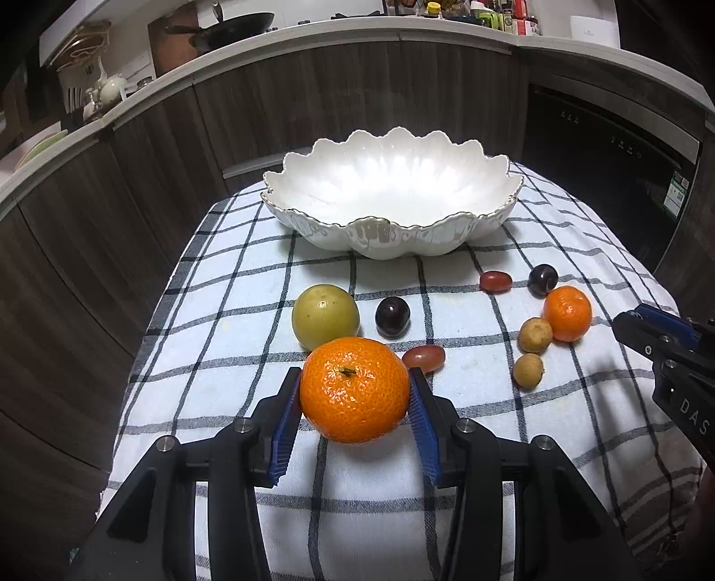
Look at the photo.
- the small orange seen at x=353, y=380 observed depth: 9.4 centimeters
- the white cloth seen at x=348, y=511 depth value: 11.9 centimeters
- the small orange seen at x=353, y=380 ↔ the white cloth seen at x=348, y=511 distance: 9.0 centimeters
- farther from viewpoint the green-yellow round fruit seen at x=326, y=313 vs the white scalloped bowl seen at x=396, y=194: The white scalloped bowl
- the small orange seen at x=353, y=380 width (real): 4.2 centimeters
